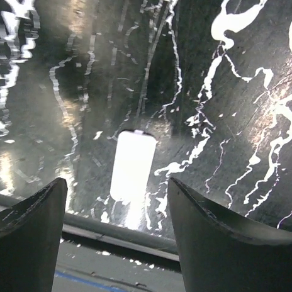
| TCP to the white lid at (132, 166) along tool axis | 3.7 centimetres |
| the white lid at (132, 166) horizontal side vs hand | right |
